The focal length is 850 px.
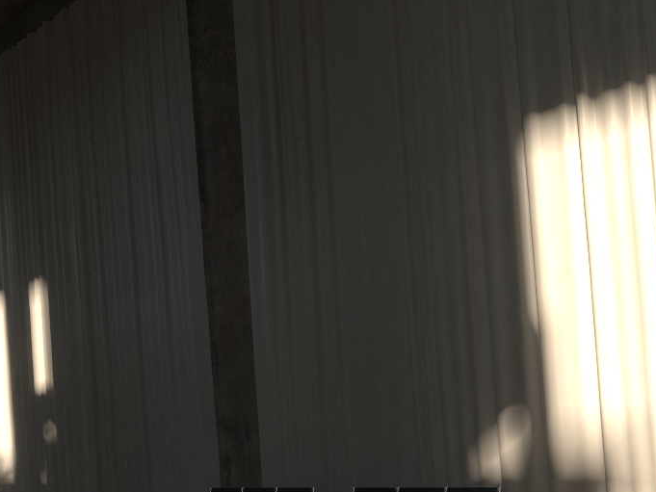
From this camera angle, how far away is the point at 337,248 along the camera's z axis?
1034cm

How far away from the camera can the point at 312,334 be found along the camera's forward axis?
34.0 ft

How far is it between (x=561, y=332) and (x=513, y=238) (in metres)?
1.08

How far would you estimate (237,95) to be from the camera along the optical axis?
12.1 metres

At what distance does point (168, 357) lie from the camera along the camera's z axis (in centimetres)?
1225

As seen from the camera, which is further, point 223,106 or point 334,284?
point 223,106

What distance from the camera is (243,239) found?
11.7 meters

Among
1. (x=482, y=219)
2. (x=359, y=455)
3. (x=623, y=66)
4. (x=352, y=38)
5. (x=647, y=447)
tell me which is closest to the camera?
(x=647, y=447)

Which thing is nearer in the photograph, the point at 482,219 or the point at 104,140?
the point at 482,219

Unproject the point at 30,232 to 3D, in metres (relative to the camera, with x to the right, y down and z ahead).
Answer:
(-5.28, -0.22, 15.32)

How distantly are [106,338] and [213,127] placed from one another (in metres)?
3.78

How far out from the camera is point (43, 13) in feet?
51.6

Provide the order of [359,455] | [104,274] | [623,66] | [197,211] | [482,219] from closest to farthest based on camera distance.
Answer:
[623,66] → [482,219] → [359,455] → [197,211] → [104,274]

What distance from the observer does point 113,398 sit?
13.2m

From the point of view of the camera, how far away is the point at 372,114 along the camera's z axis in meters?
10.2

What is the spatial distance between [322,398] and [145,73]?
5917mm

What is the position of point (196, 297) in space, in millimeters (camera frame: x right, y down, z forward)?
(-1849, 734, 12025)

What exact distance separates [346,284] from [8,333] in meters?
8.22

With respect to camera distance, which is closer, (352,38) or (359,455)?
(359,455)

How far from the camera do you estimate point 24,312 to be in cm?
1516

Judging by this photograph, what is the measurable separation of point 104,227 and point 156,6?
11.0 ft

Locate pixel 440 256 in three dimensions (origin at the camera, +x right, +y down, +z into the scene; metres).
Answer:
(1.22, 0.12, 9.30)

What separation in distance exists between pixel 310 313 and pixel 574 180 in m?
3.58
